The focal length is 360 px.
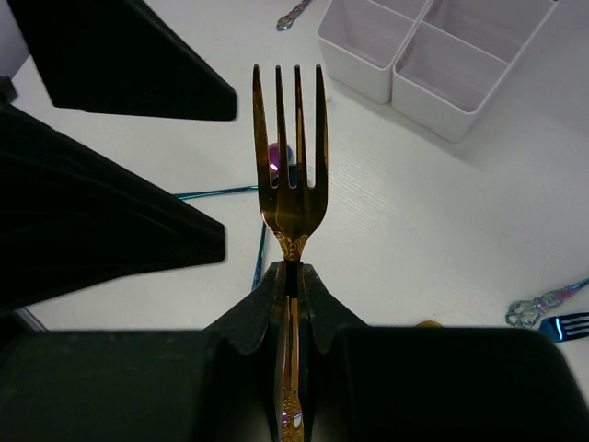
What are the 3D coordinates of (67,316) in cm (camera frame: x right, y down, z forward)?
(-28.7, 12.4, 46.0)

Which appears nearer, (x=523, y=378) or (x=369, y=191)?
(x=523, y=378)

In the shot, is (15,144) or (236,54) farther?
(236,54)

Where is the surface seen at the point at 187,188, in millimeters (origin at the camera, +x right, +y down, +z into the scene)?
(-132, -40, 462)

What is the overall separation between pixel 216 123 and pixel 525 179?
0.36 meters

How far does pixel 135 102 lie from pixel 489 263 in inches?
14.07

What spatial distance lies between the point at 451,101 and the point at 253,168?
0.24 meters

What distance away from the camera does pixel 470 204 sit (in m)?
0.38

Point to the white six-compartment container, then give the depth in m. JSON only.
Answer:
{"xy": [406, 66], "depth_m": 0.384}

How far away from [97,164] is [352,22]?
0.41 metres

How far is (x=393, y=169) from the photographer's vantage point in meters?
0.41

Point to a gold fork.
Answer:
(286, 146)

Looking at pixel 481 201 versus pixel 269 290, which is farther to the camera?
pixel 481 201

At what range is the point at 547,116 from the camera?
38.6 cm

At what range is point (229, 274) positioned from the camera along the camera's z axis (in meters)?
0.42

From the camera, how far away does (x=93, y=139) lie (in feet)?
1.68

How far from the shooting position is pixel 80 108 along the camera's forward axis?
5.78 inches

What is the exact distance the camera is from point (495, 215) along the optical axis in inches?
14.80

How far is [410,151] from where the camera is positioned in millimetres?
410
